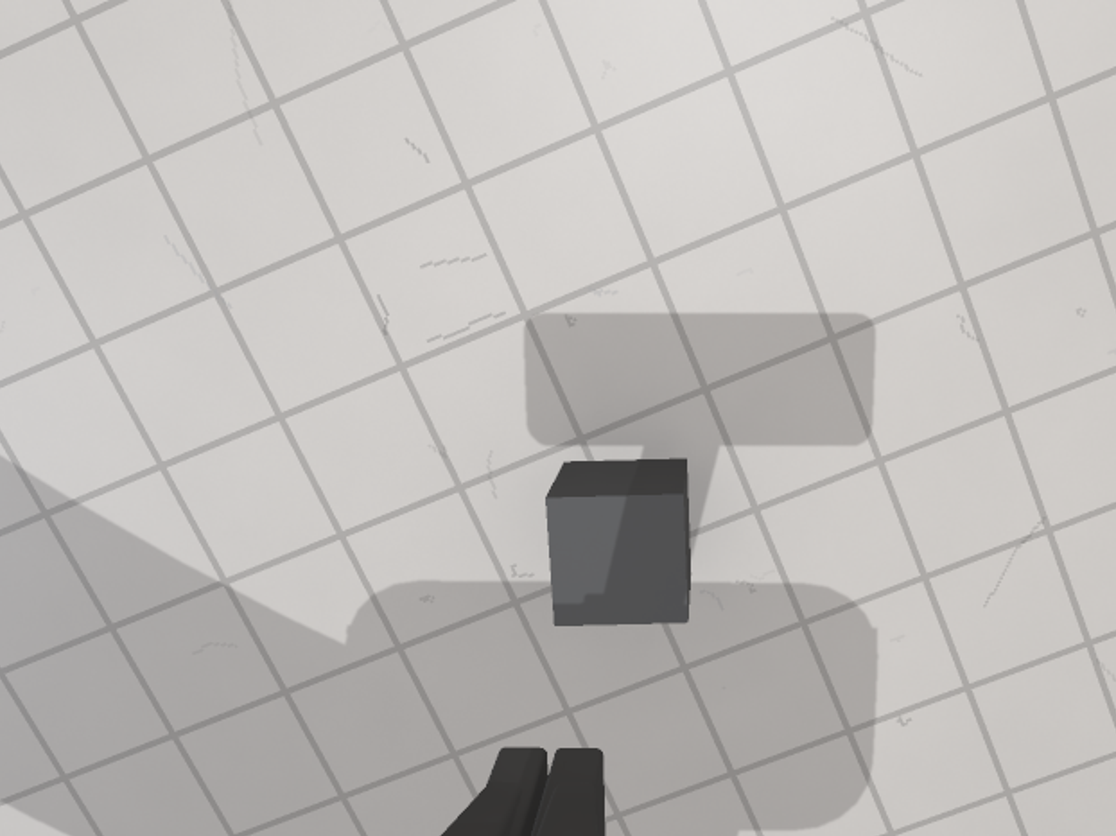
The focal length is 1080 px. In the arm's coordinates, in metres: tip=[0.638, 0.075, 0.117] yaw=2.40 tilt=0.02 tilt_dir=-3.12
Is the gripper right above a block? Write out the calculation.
Block: at (619, 542)
Where the gripper would land: (623, 528)
Offset right in the image ≈ -0.001 m
Offset up in the image ≈ -0.004 m
Image right, in the arm's axes = (cos(yaw), sin(yaw)) = (cos(2.40), sin(2.40)) = (-0.737, 0.675)
Image up, in the arm's axes = (-sin(yaw), cos(yaw)) = (-0.675, -0.737)
Move = offset right × image right + offset up × image up = -0.001 × (-0.737, 0.675) + (-0.004) × (-0.675, -0.737) = (0.003, 0.002) m
Goal = tip + move = (0.638, 0.075) + (0.003, 0.002) = (0.641, 0.077) m
Length of the move = √(0.003² + 0.002²) = 0.004 m
Lined up (within 0.02 m)? 0.004 < 0.02, so yes
